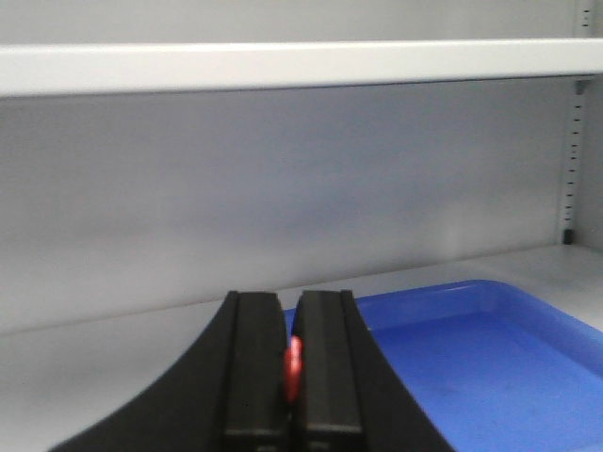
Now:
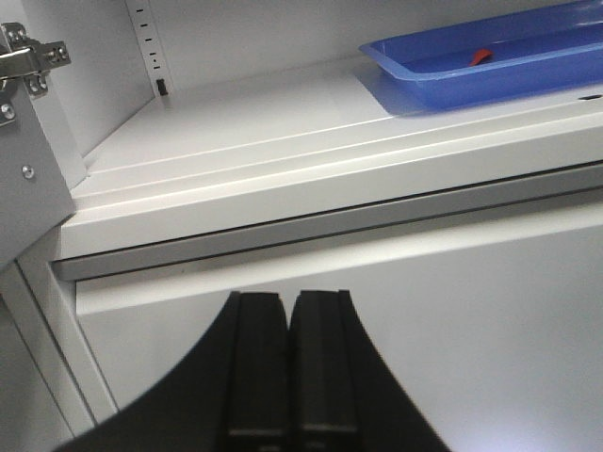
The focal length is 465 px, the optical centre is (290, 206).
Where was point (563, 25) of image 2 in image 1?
[435, 310]
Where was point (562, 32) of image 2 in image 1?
[434, 317]
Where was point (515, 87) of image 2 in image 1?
out of view
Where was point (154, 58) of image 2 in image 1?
out of view
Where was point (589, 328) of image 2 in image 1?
out of view
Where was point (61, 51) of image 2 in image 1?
out of view
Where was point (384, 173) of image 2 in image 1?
out of view
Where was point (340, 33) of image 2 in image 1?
[205, 273]
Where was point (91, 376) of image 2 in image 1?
out of view
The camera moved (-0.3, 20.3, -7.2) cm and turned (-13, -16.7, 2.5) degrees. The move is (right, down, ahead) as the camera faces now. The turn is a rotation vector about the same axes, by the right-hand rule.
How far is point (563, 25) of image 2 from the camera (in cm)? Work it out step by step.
Match in image 1: (435, 310)
Lens distortion: small
Without the rotation = (435, 310) rotated by (13, 16.7, -2.5) degrees = (601, 199)
Disparity in y = 199 − 25 = 174 px
Pixels from centre = 199 − 206 = -7 px
Depth = (focal length × move down − pixels from centre × move ahead) ÷ disparity = (465 × 20.3 − (-7) × (-7.2)) ÷ 174 = (9439.5 − 50.4) ÷ 174 = 9389.1 ÷ 174 = 54.0 cm
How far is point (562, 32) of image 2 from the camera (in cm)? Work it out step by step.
Match in image 1: (434, 317)
Lens distortion: small
Without the rotation = (434, 317) rotated by (13, 16.7, -2.5) degrees = (599, 207)
Disparity in y = 207 − 32 = 175 px
Pixels from centre = 207 − 206 = 1 px
Depth = (focal length × move down − pixels from centre × move ahead) ÷ disparity = (465 × 20.3 − 1 × (-7.2)) ÷ 175 = (9439.5 − (-7.2)) ÷ 175 = 9446.7 ÷ 175 = 54.0 cm
